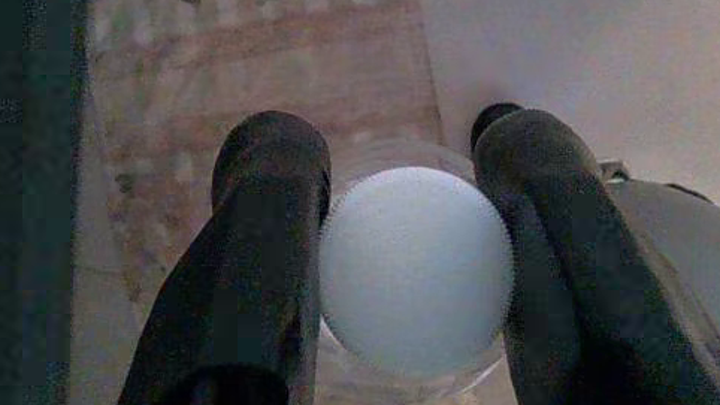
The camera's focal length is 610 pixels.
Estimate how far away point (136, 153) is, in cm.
68.4
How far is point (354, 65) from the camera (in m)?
0.641
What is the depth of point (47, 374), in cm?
69.6
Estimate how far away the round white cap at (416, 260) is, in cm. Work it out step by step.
Real span ≈ 2.8 cm
Edge pixels: (416, 166), (416, 377)
Span in the image = 377 - 166 = 211 px
Depth = focal length · real span / span in the image = 610 · 2.8 / 211 = 8.1 cm
